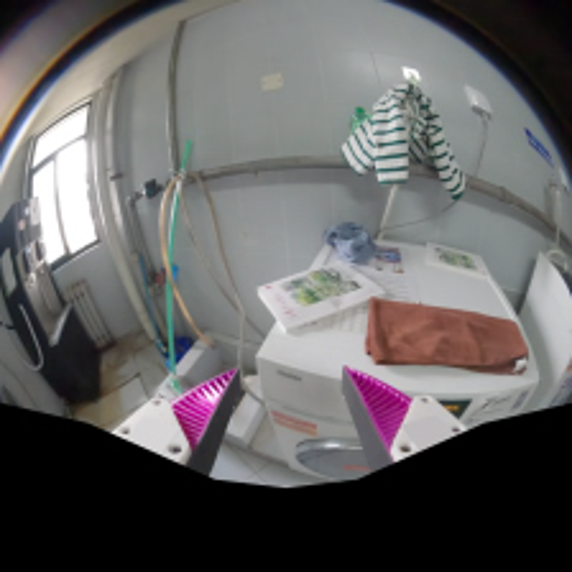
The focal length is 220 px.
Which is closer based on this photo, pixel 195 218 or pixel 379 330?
pixel 379 330

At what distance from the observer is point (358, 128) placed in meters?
0.540

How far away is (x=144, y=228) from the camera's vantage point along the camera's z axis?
4.151 feet

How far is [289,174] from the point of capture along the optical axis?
0.776 metres

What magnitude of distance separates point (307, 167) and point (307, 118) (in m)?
0.209

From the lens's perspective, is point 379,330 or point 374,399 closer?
point 374,399

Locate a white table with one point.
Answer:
[491,374]

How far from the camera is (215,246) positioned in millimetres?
1082

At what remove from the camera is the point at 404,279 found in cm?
50.6

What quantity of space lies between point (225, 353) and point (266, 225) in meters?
0.968

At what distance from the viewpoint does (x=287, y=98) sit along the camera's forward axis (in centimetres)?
60.9

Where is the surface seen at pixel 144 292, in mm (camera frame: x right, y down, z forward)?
(-1131, 56, 1519)

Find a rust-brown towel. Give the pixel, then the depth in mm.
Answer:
[448,333], 305 mm

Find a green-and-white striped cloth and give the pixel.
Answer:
(404, 134)

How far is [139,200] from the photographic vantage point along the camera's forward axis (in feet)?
3.812

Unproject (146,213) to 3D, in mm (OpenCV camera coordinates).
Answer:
(-907, -469, 1189)

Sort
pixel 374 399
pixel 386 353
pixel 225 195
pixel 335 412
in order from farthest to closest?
pixel 225 195 → pixel 335 412 → pixel 386 353 → pixel 374 399

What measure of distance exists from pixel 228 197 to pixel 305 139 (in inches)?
16.82

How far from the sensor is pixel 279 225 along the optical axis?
0.901 m

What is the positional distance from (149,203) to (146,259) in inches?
16.72

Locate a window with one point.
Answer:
[65,185]
